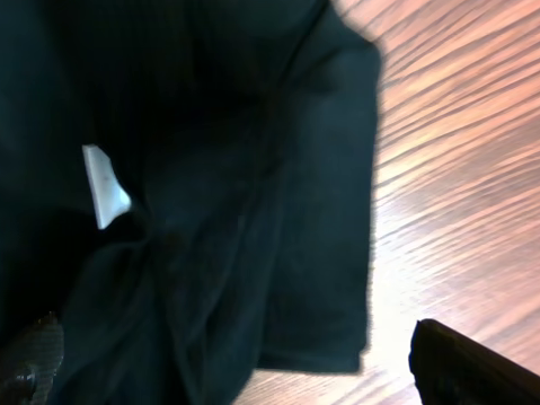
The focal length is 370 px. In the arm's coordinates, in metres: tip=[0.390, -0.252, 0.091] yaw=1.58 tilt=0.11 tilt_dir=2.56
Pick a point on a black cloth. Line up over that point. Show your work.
Black cloth: pixel (217, 88)
Where the gripper would land: (227, 227)
Gap right in the picture ~ -0.003 m
Gap up in the picture ~ 0.055 m
Picture right, in the arm's axes = (cos(yaw), sin(yaw)) = (cos(1.58), sin(1.58)) = (-0.009, 1.000)
Picture up, in the arm's axes = (-sin(yaw), cos(yaw)) = (-1.000, -0.009)
Move = gap right * picture right + gap up * picture up = -0.003 * (-0.009, 1.000) + 0.055 * (-1.000, -0.009) = (-0.055, -0.003) m
New position = tip + move = (0.390, -0.252) + (-0.055, -0.003) = (0.335, -0.255) m
Distance to move = sqrt((-0.055)**2 + (-0.003)**2) = 0.055 m
Lined up before the move (within 0.02 m)? 0.055 >= 0.02, so no
